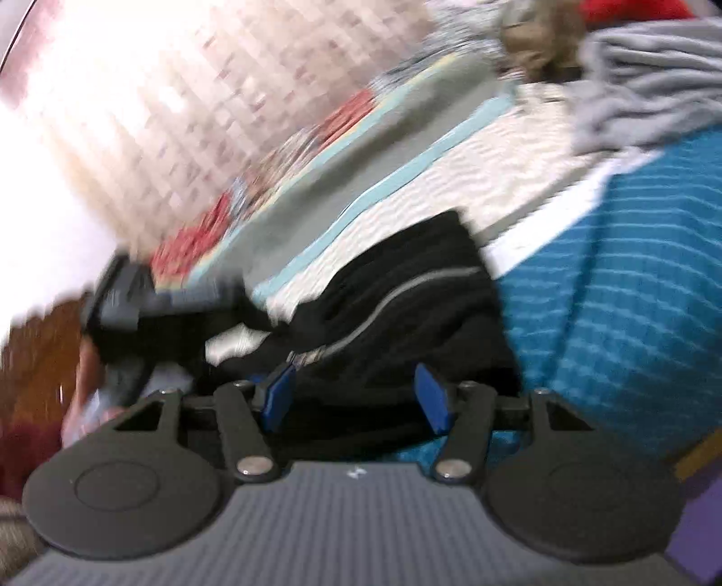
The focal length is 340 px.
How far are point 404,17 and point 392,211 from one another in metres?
1.15

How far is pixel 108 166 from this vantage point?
1.34 metres

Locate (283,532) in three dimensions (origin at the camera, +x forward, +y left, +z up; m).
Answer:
(0.041, 0.012, -0.035)

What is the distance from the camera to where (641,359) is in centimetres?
9.8

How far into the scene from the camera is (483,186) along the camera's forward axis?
28.4 centimetres

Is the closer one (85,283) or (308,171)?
(308,171)

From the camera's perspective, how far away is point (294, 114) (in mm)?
1231

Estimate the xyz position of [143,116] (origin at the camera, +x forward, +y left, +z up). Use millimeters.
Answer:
(1196, 1028, 845)

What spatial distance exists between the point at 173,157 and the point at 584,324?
5.447 feet

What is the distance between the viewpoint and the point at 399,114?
22.70 inches

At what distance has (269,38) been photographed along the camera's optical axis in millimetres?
1026

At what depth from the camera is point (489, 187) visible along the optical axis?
0.904 feet

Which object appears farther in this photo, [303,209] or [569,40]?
[303,209]

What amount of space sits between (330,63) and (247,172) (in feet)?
1.83

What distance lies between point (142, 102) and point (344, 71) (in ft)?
3.14

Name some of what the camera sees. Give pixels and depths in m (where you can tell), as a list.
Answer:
- teal patterned cover [631, 293]: 0.117 m
- pants [406, 315]

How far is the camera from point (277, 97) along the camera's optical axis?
3.878 feet

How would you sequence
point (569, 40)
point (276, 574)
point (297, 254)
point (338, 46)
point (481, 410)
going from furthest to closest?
point (338, 46)
point (297, 254)
point (569, 40)
point (481, 410)
point (276, 574)
